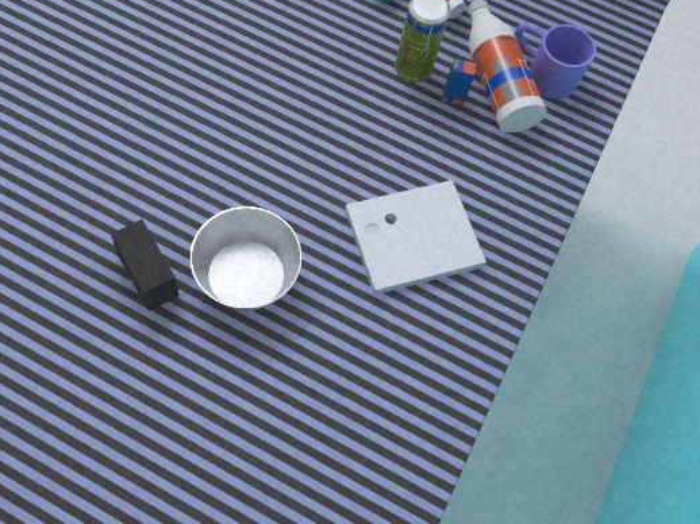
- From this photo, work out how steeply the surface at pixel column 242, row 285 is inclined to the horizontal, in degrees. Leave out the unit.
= 0
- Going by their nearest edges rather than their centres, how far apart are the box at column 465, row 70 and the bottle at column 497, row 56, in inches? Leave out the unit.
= 0.7
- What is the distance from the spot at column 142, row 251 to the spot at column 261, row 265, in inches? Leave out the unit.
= 5.9
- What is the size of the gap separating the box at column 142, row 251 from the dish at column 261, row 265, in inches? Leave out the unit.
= 0.8
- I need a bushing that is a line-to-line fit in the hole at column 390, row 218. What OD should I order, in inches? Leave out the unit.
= 0.6
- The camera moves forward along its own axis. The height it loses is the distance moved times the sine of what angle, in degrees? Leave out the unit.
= 65
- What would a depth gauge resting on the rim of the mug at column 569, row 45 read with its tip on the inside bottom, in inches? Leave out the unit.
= 2.7
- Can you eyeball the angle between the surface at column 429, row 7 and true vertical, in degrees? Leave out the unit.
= 90
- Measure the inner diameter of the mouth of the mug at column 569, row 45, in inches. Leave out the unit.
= 2.5
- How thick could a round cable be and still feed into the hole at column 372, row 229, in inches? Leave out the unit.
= 0.7
